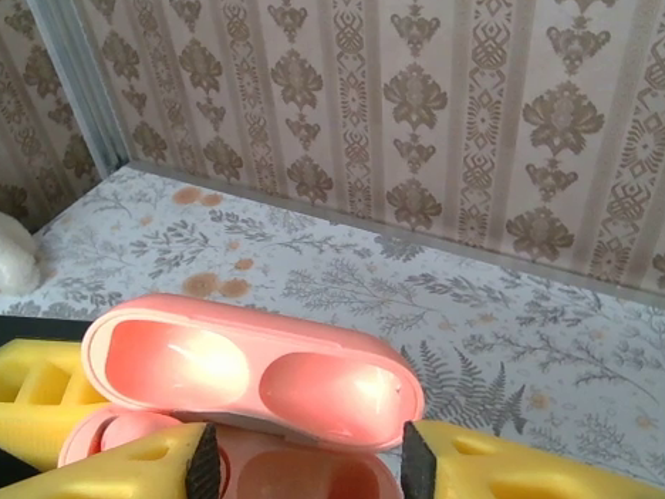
What is the Euclidean distance between the point at (61, 192) and the point at (159, 290)? I need it in millimeters. No need to be exact. Return JSON.
=> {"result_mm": 327}
Give me the depth of the point at (265, 370). I need it in millimeters. No need to be exact. Return JSON.
=> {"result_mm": 96}
How distant is the point at (211, 101) from the point at (97, 408)? I need it in millimeters. No need to be exact. Return JSON.
=> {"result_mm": 664}
Is it more than 2000 millimetres from the camera to the point at (61, 192)? Return JSON.
=> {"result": false}
How far is the point at (439, 294) from me, looking through this camera? I need it in millimeters. No need to be exact. Return JSON.
=> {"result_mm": 578}
